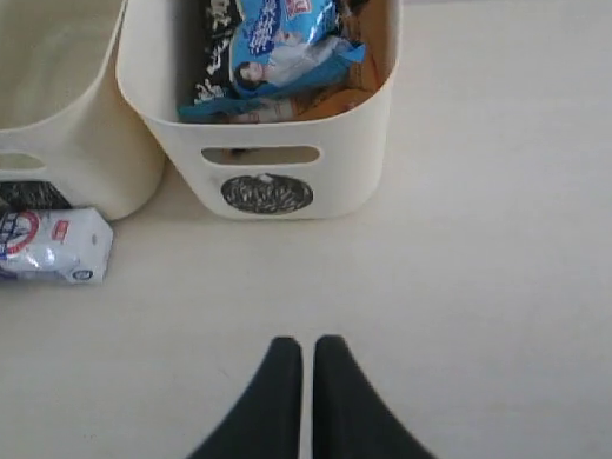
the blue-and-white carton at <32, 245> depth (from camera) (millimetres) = 433
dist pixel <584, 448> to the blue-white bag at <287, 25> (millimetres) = 344
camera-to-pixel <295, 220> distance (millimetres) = 472
